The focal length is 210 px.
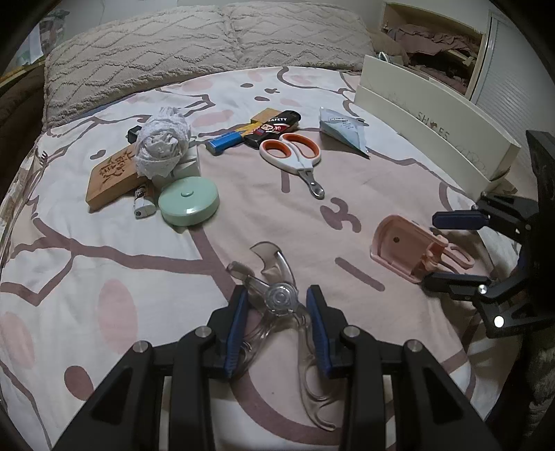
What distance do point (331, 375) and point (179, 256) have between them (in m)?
0.113

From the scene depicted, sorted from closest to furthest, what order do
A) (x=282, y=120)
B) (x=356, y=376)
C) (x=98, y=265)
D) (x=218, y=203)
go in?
1. (x=356, y=376)
2. (x=98, y=265)
3. (x=218, y=203)
4. (x=282, y=120)

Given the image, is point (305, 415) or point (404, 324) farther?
point (404, 324)

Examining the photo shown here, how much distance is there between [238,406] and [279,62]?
0.809m

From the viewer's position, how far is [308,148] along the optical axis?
8.62 inches

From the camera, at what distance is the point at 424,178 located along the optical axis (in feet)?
0.670

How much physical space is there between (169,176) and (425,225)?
232 millimetres

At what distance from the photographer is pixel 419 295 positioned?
12.2 centimetres

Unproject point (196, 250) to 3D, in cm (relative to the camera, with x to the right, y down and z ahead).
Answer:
(-5.3, 0.9, 13.5)

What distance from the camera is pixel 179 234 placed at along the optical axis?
14.2 centimetres

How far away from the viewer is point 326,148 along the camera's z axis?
221mm

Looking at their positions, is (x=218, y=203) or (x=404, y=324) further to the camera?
(x=218, y=203)

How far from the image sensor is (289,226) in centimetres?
15.4

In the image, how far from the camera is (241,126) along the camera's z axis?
0.793 ft

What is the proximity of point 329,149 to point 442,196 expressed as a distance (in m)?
0.146

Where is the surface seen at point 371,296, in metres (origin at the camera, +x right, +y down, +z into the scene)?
(0.061, 0.037, 0.122)

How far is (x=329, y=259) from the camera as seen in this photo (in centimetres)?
13.9

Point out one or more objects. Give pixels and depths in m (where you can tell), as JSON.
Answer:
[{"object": "clear plastic clipper", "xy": [279, 298]}, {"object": "wooden block", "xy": [111, 173], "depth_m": 0.155}, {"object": "green round case", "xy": [189, 201], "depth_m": 0.148}, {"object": "black pack", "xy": [274, 127], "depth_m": 0.220}, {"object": "foil packet", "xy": [343, 130], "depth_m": 0.213}, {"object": "pink clipper", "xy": [409, 246], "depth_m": 0.125}]
